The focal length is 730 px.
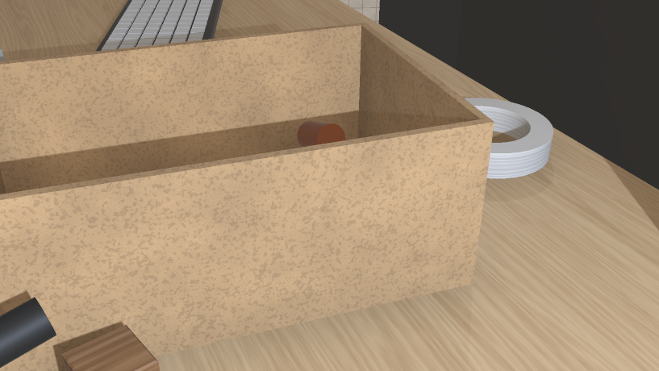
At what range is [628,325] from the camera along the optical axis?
0.459 meters

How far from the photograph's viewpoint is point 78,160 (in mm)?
562

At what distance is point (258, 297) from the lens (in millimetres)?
436

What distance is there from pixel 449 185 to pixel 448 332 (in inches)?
3.58

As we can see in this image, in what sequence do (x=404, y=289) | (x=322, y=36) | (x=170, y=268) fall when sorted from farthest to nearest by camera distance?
(x=322, y=36)
(x=404, y=289)
(x=170, y=268)

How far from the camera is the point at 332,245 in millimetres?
437

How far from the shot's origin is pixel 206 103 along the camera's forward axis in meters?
0.575

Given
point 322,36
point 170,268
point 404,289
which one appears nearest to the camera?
point 170,268

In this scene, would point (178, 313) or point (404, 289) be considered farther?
point (404, 289)

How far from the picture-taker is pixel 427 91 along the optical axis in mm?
498

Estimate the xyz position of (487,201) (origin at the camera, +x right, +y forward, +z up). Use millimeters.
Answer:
(126, 586, -13)

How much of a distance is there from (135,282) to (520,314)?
239 mm

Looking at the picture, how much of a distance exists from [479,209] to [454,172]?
37 mm

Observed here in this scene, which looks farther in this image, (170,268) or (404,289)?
(404,289)

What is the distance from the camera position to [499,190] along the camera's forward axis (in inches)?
23.65

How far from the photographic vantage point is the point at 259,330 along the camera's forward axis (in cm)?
44.9

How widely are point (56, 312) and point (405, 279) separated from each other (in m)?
0.211

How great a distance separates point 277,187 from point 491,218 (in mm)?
224

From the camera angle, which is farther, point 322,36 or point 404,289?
point 322,36

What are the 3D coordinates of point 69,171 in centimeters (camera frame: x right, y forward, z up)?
(-20.1, 56.3, 1.1)

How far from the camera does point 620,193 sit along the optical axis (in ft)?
1.966

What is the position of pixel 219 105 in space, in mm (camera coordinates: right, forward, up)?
(-87, 580, 64)

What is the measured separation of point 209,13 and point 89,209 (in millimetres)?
637
